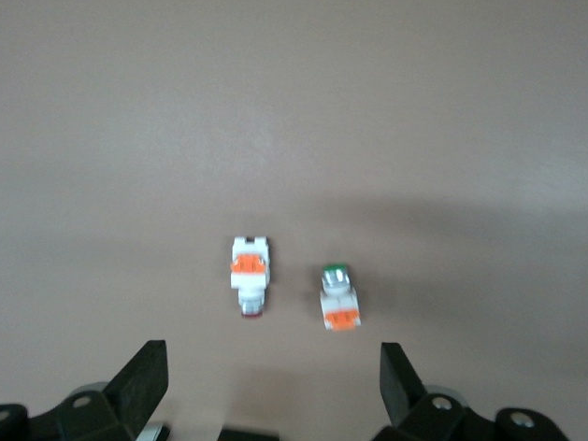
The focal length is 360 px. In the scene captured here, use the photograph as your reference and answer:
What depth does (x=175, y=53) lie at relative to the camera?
38.3 centimetres

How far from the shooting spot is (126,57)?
0.388 m

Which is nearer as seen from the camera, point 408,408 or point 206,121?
point 408,408

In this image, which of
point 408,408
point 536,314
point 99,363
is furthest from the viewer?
point 99,363

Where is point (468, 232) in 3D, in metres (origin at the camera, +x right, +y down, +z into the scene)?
(0.182, 0.012, 0.375)

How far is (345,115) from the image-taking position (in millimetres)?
374

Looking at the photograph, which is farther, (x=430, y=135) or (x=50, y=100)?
(x=50, y=100)

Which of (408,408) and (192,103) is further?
(192,103)

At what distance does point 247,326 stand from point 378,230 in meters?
0.181

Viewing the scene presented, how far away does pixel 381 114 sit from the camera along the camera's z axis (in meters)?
0.371

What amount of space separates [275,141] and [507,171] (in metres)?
0.240

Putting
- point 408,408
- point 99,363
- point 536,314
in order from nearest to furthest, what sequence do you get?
point 408,408, point 536,314, point 99,363

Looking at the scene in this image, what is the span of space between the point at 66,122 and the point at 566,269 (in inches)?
21.97

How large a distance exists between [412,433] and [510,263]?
1.145 ft

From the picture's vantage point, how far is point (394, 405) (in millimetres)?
128

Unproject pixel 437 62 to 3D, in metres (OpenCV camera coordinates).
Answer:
(0.143, -0.158, 0.361)

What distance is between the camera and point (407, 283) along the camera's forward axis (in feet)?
1.267

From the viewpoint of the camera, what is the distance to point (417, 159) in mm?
372

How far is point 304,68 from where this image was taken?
37.3 cm

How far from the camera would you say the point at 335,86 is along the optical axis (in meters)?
0.372

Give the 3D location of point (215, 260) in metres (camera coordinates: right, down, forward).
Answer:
(-0.087, 0.044, 0.403)

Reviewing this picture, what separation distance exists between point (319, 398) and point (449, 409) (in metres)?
0.344

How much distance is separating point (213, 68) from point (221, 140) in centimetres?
7.5
